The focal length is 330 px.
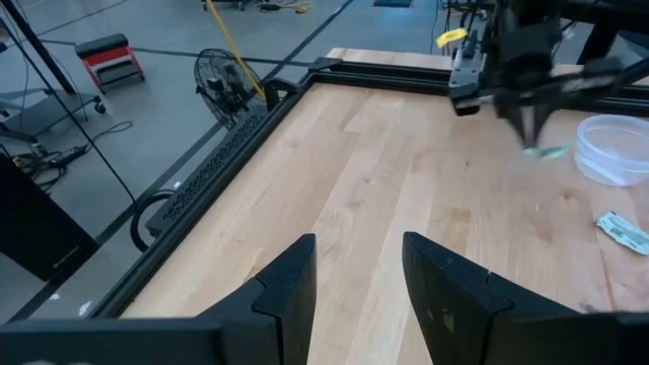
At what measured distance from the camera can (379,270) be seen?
377 millimetres

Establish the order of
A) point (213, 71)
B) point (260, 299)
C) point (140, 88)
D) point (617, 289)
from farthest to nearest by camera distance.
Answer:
point (140, 88)
point (213, 71)
point (617, 289)
point (260, 299)

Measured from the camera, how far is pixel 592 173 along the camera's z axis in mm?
442

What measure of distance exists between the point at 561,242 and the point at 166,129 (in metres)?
2.453

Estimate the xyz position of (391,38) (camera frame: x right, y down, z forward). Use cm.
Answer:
(61.9, -142.0, 313.0)

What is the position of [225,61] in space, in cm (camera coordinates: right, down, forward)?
(-51.7, -63.6, 166.4)

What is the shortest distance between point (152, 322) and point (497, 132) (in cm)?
59.5

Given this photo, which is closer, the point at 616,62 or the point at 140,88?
the point at 616,62

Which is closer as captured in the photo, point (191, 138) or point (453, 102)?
point (453, 102)

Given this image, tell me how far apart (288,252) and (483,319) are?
4.9 centimetres

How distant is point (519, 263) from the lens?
36.8 cm

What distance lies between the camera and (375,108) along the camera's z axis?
2.038 ft

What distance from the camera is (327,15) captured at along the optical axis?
3.757 m

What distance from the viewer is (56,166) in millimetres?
2115

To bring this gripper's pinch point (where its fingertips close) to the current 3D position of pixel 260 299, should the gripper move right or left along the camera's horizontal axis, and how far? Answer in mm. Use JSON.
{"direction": "left", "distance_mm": 23}

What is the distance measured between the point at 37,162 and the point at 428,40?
319.3cm

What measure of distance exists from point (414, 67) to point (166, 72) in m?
2.984

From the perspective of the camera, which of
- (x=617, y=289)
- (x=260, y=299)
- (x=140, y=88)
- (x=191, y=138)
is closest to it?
(x=260, y=299)

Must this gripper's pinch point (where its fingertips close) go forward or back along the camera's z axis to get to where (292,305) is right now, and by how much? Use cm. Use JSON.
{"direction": "back", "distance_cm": 4.2}

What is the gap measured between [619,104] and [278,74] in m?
2.592

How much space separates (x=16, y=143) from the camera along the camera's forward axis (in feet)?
7.694

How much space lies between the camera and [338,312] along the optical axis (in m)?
0.345

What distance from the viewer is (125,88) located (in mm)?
2860

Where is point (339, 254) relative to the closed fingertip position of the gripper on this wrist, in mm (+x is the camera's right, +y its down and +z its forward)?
(4, 64, 287)

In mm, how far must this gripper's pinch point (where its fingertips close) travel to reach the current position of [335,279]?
279

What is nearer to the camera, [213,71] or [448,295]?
[448,295]

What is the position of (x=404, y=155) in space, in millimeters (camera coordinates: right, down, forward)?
(121, -48, 517)
